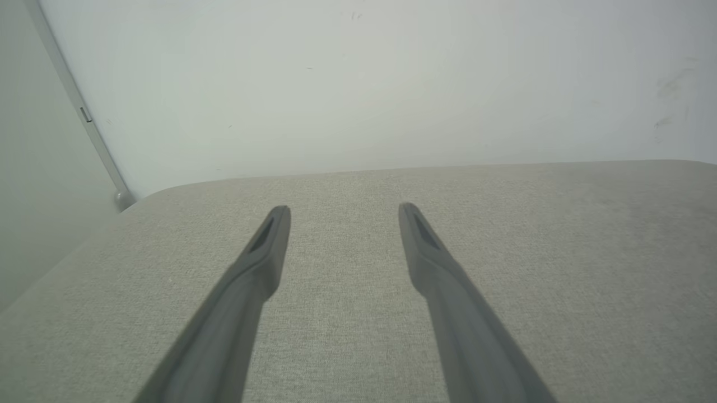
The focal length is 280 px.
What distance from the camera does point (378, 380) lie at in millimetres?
187

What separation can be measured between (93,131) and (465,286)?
0.944 m

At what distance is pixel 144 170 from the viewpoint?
2.430 ft

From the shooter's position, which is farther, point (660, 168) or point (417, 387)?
point (660, 168)

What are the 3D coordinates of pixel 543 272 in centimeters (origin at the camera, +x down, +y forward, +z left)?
(7.6, 25.5, -17.4)

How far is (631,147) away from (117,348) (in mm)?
1030

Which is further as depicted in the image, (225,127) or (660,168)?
(225,127)

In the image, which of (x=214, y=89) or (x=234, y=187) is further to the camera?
(x=214, y=89)

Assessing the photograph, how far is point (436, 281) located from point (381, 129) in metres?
0.620

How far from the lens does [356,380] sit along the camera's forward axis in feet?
0.615

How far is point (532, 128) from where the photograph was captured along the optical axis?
65.5cm

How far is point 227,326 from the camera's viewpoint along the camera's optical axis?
6.3 cm

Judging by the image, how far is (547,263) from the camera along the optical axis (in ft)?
0.863

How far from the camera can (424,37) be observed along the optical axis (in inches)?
22.23

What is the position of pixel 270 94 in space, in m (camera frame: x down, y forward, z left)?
(-0.229, 0.633, 0.207)

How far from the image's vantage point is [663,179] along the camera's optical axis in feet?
1.331

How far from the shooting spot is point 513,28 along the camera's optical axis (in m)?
0.552

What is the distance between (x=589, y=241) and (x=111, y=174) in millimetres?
1021

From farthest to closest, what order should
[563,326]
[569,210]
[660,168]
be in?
1. [660,168]
2. [569,210]
3. [563,326]

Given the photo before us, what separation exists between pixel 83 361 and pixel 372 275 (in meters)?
0.248

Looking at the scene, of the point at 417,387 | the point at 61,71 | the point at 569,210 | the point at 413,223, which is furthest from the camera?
the point at 61,71

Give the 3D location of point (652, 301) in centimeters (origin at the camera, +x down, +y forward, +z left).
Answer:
(9.4, 22.2, -25.1)

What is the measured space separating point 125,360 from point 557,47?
2.726 feet
